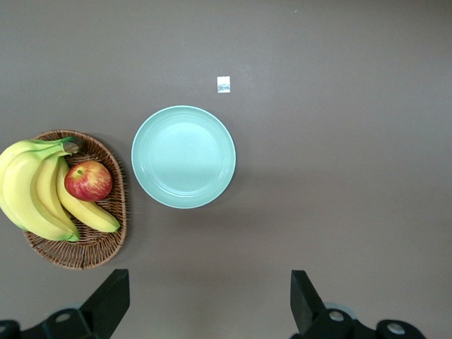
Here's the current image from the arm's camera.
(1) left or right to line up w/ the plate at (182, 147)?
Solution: left
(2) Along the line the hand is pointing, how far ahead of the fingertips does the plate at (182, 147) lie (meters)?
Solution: 0.379
